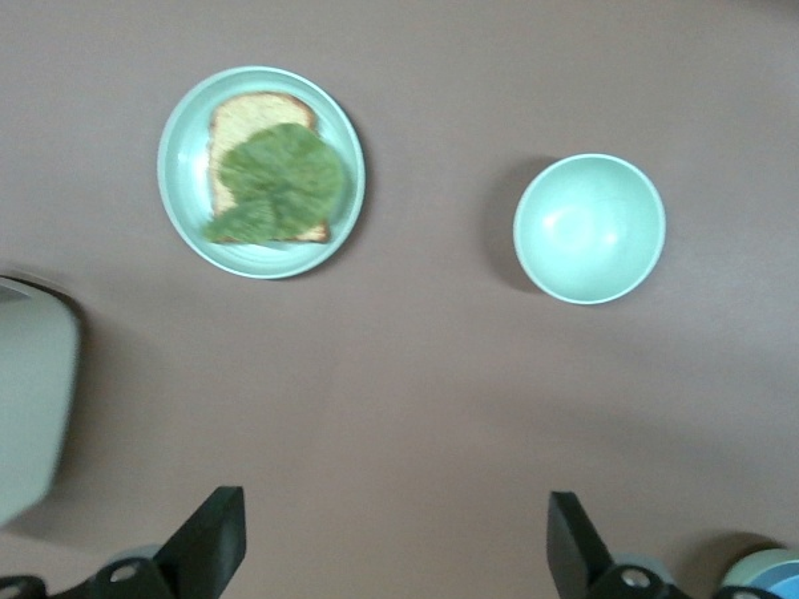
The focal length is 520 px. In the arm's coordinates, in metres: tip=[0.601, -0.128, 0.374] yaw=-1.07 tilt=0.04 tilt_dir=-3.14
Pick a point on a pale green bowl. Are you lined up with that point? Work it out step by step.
Pale green bowl: at (589, 219)
Going straight down, the gripper lands at: (427, 339)
Error right in the image ≈ 0.162 m
Error up in the image ≈ 0.121 m
Image right, in the arm's axes = (cos(yaw), sin(yaw)) = (cos(-1.07), sin(-1.07)) = (0.480, -0.877)
Image up, in the arm's axes = (-sin(yaw), cos(yaw)) = (0.877, 0.480)
Move = error right × image right + error up × image up = 0.162 × (0.480, -0.877) + 0.121 × (0.877, 0.480) = (0.184, -0.084) m
Target = tip + move = (0.601, -0.128) + (0.184, -0.084) = (0.785, -0.212) m
Length of the move = √(0.184² + (-0.084)²) = 0.202 m
Lined up (within 0.02 m)? 0.202 ≥ 0.02, so no
